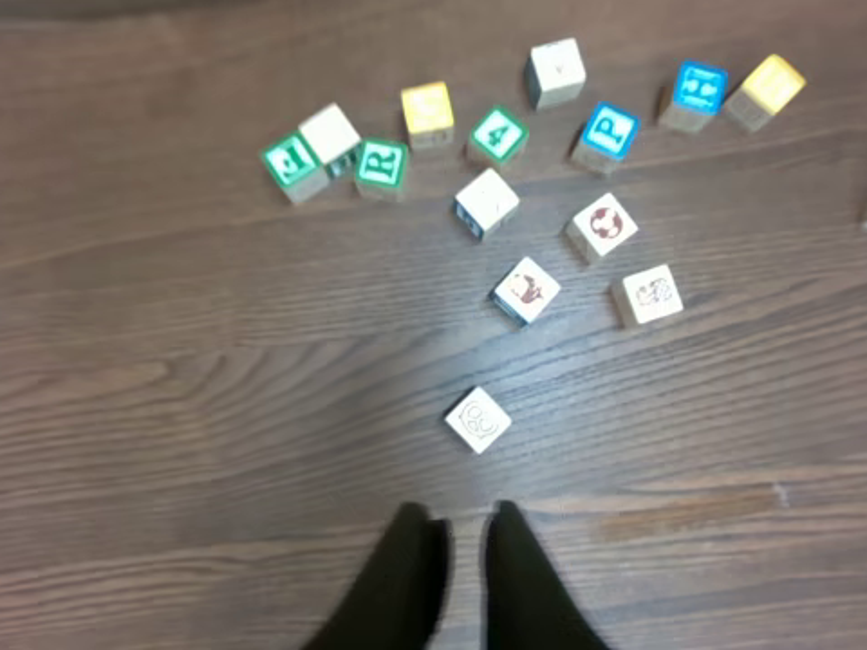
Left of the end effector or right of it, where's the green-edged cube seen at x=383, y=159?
For the green-edged cube seen at x=383, y=159, it's left.
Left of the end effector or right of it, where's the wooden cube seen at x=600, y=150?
For the wooden cube seen at x=600, y=150, it's right.
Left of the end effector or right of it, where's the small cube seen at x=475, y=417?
For the small cube seen at x=475, y=417, it's right.
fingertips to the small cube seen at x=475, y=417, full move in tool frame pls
Go 2.0 cm right, 13.5 cm down and 22.6 cm forward.
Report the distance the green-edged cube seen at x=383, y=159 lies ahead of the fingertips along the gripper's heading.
31.3 cm ahead.
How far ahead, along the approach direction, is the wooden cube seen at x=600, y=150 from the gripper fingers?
Around 31.8 cm forward.
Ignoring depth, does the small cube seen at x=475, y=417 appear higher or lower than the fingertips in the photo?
The small cube seen at x=475, y=417 is higher in the photo.
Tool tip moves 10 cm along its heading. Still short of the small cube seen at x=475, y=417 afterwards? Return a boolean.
True
